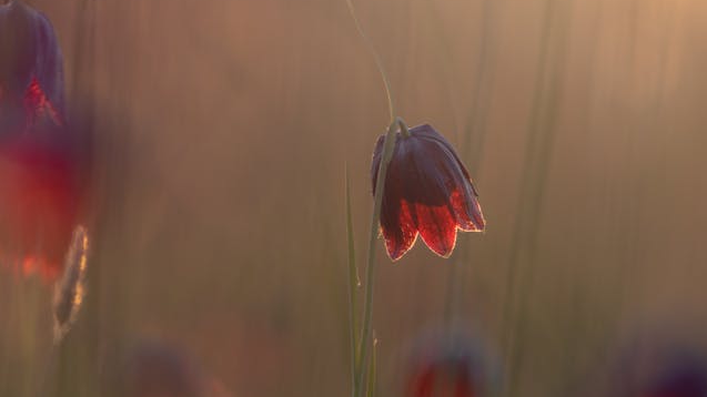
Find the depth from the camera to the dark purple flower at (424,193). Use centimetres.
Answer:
57.3
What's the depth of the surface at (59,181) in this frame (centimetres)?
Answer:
65.9
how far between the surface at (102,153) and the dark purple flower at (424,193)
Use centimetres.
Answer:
13.3
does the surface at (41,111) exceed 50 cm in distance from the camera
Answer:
Yes
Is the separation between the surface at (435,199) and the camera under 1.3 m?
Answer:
Yes
